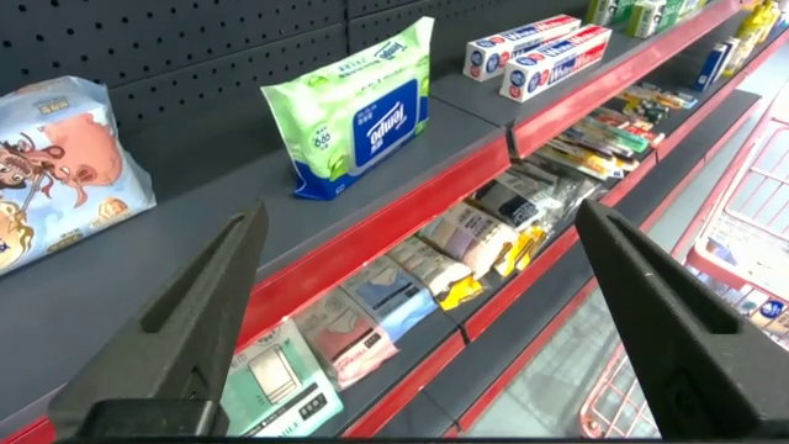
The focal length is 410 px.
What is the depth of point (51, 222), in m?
0.324
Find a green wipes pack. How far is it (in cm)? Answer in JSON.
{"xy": [349, 110], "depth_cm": 33.9}
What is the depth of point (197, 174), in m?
0.429
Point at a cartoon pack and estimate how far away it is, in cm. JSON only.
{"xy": [75, 184], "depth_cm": 32.3}
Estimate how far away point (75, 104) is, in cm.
30.9
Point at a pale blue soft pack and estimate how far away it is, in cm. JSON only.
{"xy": [385, 289], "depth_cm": 77.6}
